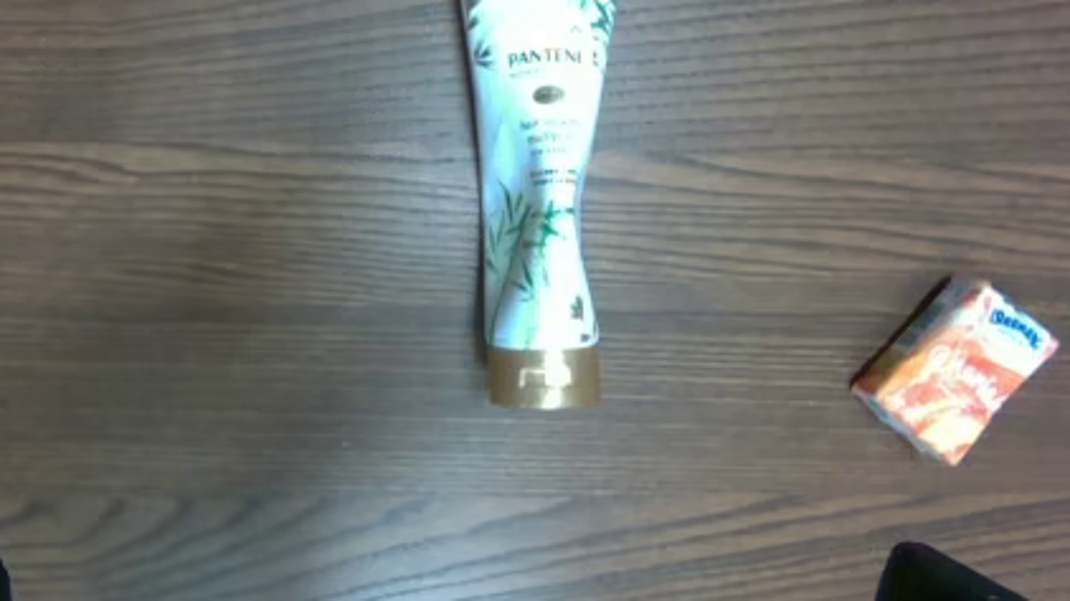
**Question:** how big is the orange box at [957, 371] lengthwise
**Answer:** 0.076 m

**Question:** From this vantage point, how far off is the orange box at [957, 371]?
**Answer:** 0.360 m

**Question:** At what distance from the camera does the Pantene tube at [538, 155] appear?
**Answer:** 0.341 m

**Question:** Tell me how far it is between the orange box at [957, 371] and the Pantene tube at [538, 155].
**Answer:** 0.210 m

